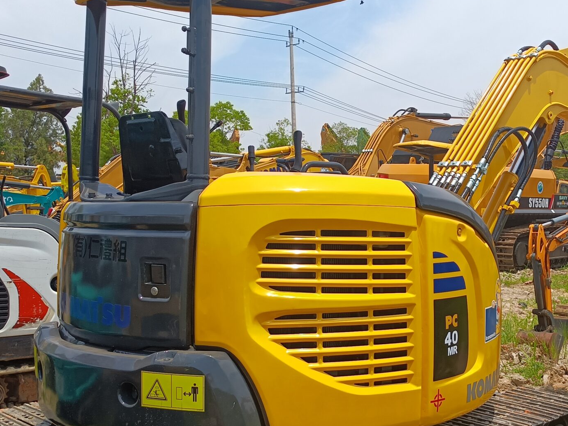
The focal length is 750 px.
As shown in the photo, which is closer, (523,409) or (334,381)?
(334,381)

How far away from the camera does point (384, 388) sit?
2.93 m

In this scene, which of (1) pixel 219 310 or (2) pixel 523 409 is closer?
(1) pixel 219 310

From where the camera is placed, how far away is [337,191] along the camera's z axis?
286 cm

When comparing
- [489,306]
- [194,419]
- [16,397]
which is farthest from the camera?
[16,397]

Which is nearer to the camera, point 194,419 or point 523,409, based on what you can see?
point 194,419

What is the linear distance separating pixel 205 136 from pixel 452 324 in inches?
50.7

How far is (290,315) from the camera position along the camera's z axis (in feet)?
9.25

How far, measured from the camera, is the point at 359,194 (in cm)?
290

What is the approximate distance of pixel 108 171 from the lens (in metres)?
11.0

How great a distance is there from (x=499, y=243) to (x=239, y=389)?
1291cm

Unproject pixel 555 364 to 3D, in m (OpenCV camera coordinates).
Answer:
(2.50, 1.40, 6.67)

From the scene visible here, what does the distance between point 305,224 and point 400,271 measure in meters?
0.45

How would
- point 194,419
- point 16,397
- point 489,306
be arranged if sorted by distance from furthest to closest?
point 16,397 → point 489,306 → point 194,419

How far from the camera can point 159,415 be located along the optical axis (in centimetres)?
285

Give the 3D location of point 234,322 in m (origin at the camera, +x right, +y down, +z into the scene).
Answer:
(-0.18, 0.40, 2.77)

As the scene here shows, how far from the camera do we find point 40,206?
1335cm

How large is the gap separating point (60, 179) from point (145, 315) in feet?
51.0

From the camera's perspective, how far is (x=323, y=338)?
2.84 meters

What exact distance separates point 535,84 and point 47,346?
11.7 ft

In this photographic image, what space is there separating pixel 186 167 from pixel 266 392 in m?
1.01

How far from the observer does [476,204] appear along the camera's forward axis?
4738mm

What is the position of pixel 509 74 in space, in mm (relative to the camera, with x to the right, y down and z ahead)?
(1568, -968, 5135)
